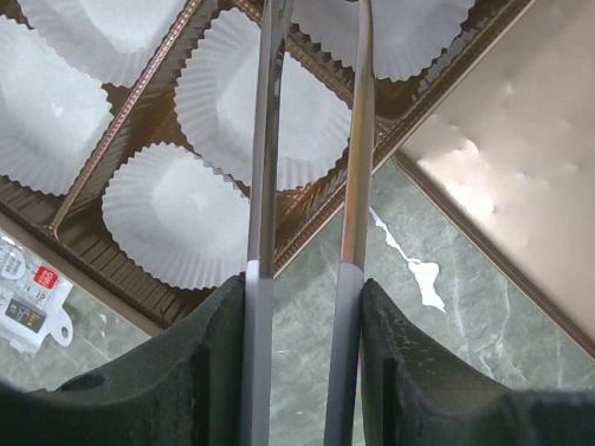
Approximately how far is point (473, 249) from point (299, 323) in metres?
0.115

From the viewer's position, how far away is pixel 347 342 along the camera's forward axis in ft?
0.410

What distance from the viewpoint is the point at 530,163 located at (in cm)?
25.5

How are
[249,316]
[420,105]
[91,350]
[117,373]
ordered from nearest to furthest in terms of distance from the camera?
[117,373]
[249,316]
[420,105]
[91,350]

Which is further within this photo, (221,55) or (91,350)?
(91,350)

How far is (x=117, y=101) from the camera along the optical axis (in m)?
0.262

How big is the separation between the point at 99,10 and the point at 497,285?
10.15 inches

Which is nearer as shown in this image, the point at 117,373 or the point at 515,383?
the point at 117,373

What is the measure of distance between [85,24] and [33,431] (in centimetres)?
26.3

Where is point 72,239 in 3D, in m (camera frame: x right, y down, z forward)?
(-0.116, 0.009, 0.272)

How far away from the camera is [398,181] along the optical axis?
0.893 ft

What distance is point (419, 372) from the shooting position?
0.080 meters

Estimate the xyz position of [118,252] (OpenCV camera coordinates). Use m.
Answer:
(-0.097, 0.016, 0.286)

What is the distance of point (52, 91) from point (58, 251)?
0.086m

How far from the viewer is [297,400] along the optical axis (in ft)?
1.130

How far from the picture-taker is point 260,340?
5.04 inches

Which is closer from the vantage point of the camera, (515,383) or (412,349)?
(412,349)

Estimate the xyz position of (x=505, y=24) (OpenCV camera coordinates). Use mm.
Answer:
(77, -74, 184)

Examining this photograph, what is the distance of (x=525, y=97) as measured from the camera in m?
0.243

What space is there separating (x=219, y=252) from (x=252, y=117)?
0.253ft

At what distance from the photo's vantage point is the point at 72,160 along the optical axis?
293 mm

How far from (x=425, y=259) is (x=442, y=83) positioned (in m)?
0.116

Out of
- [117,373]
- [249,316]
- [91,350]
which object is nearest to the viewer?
[117,373]
